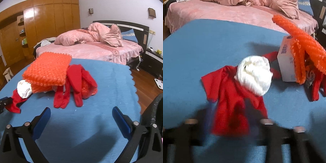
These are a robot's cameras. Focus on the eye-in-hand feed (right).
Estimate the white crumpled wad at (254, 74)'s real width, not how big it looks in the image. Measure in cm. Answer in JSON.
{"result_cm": 5.2}

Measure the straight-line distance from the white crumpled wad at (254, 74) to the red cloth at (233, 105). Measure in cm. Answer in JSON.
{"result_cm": 5.0}

